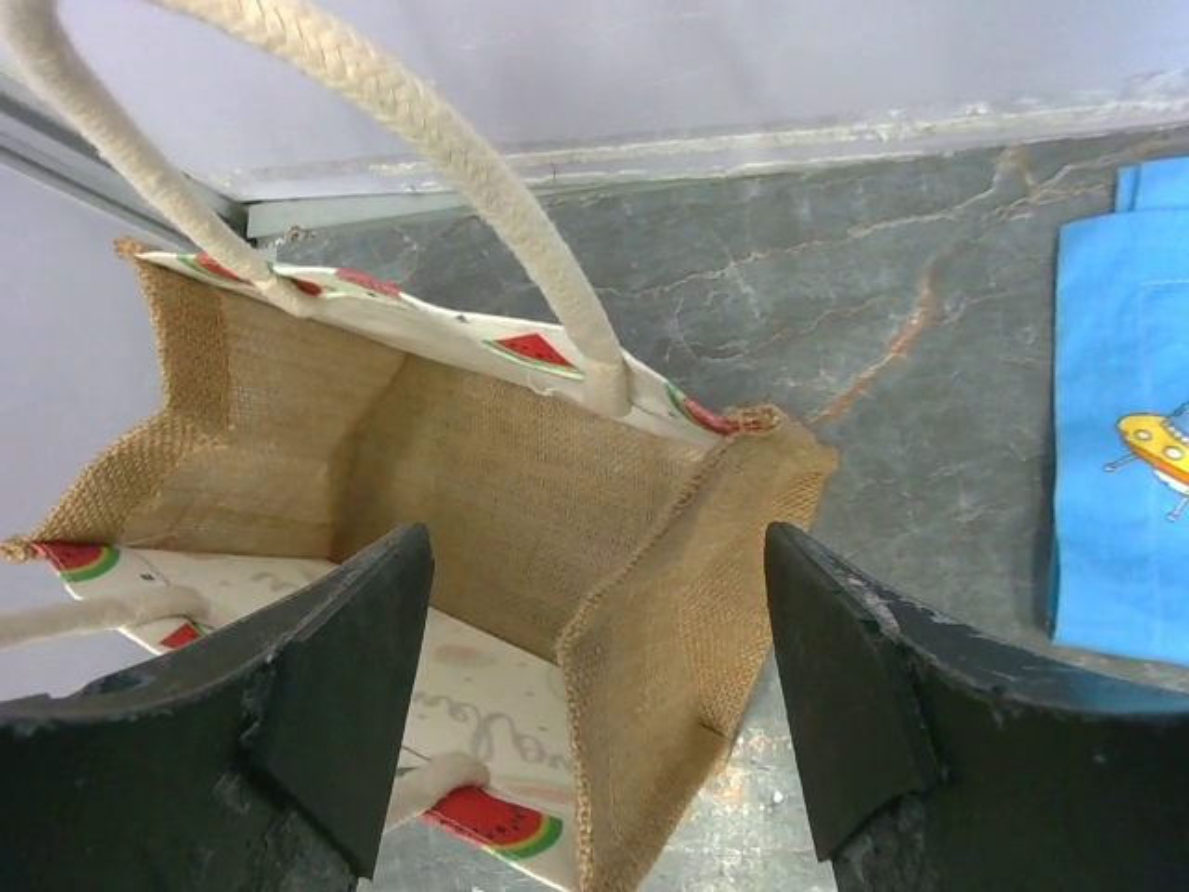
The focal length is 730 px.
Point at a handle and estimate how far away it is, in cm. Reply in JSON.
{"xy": [324, 47], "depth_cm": 10.1}
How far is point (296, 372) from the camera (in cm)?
28.2
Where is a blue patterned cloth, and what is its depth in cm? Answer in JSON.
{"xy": [1121, 376], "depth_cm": 26.5}
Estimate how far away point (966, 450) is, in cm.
28.3
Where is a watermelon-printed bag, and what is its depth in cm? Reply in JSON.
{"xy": [597, 510], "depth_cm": 32.9}
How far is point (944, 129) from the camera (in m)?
0.29
